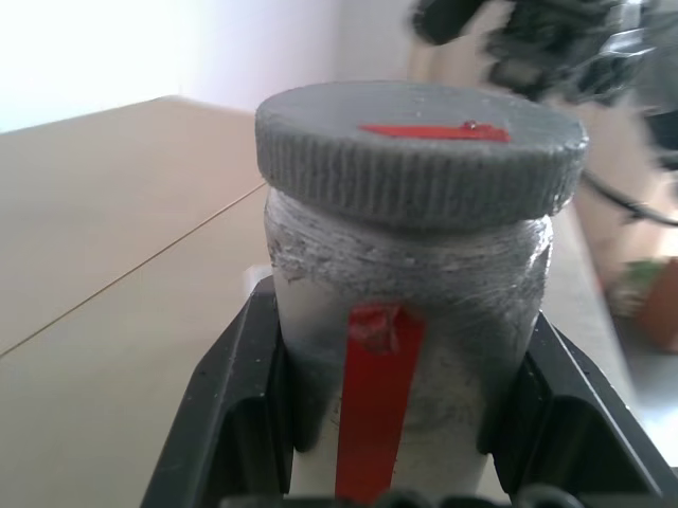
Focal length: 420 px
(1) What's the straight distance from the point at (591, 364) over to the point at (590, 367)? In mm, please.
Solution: 1 millimeter
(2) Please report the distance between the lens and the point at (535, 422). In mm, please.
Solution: About 62 millimeters.
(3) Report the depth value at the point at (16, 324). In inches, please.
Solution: Roughly 10.6 inches from the viewpoint.
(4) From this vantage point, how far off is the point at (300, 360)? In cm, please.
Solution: Close to 6.4 centimeters.
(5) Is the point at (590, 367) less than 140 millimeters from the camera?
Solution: Yep.
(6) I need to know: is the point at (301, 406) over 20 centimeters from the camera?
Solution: Nope.
